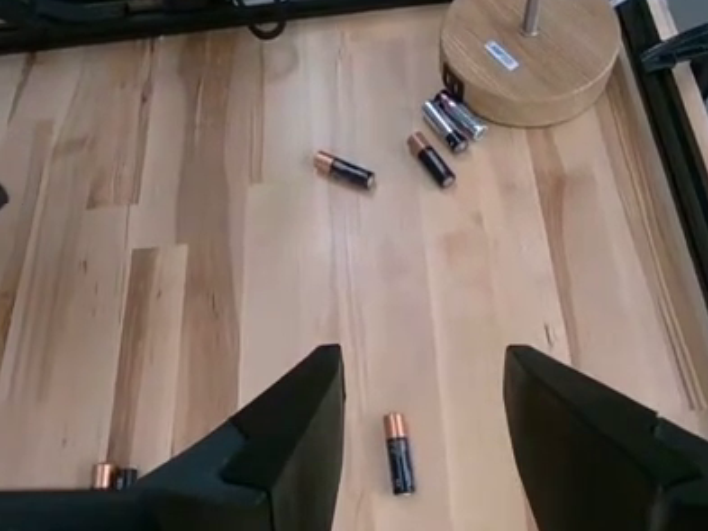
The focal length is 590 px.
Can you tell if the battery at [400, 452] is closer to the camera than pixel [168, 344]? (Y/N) Y
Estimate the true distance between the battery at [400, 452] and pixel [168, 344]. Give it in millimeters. 181 mm
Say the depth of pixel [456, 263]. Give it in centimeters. 41.7 cm
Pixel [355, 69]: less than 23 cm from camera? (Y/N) N
